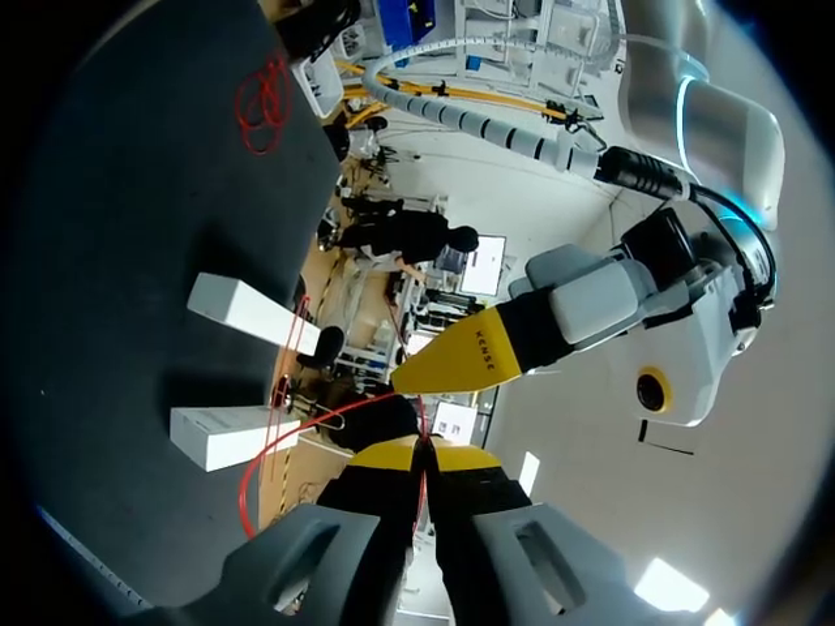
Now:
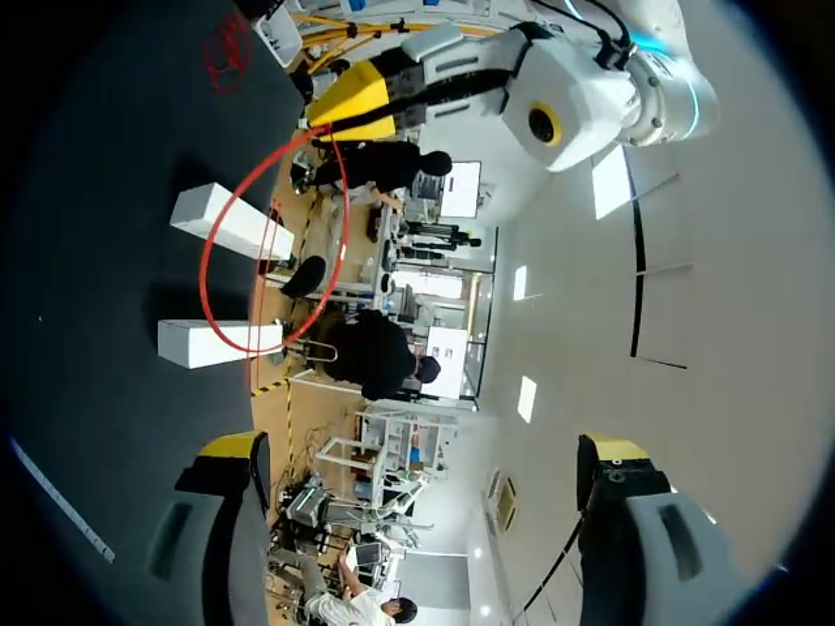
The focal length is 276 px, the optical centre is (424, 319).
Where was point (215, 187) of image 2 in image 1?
[241, 284]
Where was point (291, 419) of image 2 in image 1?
[288, 471]
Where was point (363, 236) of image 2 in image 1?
[380, 296]
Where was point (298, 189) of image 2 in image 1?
[322, 246]
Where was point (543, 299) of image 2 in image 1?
[554, 376]
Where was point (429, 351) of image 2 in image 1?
[437, 426]
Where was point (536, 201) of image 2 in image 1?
hidden
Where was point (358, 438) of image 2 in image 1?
hidden
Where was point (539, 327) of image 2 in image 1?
[547, 405]
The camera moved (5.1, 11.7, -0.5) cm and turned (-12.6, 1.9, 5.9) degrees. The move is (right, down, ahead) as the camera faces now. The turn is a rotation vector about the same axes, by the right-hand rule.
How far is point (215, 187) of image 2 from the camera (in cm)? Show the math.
Match in image 1: (241, 284)
Lens distortion: too large to triangulate
Depth ≈ 29.2 cm
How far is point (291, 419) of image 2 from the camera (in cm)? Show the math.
Match in image 1: (288, 471)
Lens distortion: too large to triangulate
Depth ≈ 220.8 cm
